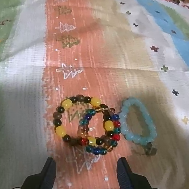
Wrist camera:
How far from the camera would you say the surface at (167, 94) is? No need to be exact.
Approximately 28 centimetres
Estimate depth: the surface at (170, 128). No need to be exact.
Approximately 24 centimetres
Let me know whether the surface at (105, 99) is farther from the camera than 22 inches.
Nope
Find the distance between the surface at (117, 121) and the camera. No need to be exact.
Approximately 22 centimetres
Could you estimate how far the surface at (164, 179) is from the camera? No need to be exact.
Approximately 19 centimetres
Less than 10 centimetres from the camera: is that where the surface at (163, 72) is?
Nope
